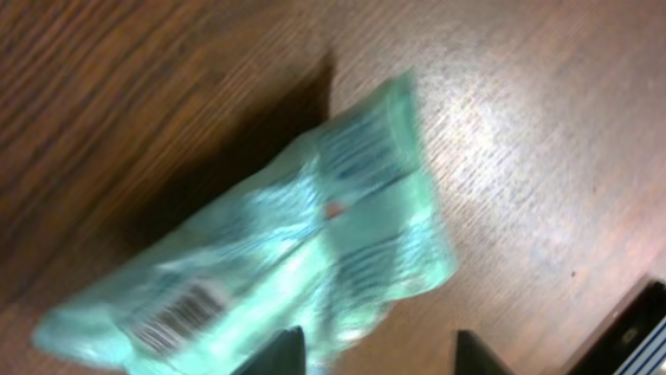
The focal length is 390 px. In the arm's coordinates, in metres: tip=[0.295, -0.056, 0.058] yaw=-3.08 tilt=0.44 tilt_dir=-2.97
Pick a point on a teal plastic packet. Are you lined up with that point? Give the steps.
Teal plastic packet: at (317, 244)
Going straight down, the gripper lands at: (318, 276)
Gap right in the image ~ 0.001 m
Gap up in the image ~ 0.011 m
Image right, in the arm's axes = (cos(yaw), sin(yaw)) = (cos(-3.08), sin(-3.08)) = (-0.998, -0.062)
Image up, in the arm's axes = (-sin(yaw), cos(yaw)) = (0.062, -0.998)
Move = gap right * image right + gap up * image up = 0.001 * (-0.998, -0.062) + 0.011 * (0.062, -0.998) = (0.000, -0.011) m
New position = tip + move = (0.295, -0.056) + (0.000, -0.011) = (0.295, -0.067) m
Distance to move = sqrt(0.000**2 + (-0.011)**2) = 0.011 m
Lined up (within 0.02 m)? 0.011 < 0.02, so yes
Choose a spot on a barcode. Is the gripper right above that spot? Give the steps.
Barcode: at (173, 325)
Going straight down, the gripper lands at: (318, 276)
Gap right in the image ~ -0.044 m
Gap up in the image ~ -0.002 m
Image right, in the arm's axes = (cos(yaw), sin(yaw)) = (cos(-3.08), sin(-3.08)) = (-0.998, -0.062)
Image up, in the arm's axes = (-sin(yaw), cos(yaw)) = (0.062, -0.998)
Move = gap right * image right + gap up * image up = -0.044 * (-0.998, -0.062) + (-0.002) * (0.062, -0.998) = (0.044, 0.005) m
New position = tip + move = (0.295, -0.056) + (0.044, 0.005) = (0.339, -0.051) m
Distance to move = sqrt(0.044**2 + 0.005**2) = 0.044 m
Lined up (within 0.02 m)? 0.044 >= 0.02, so no
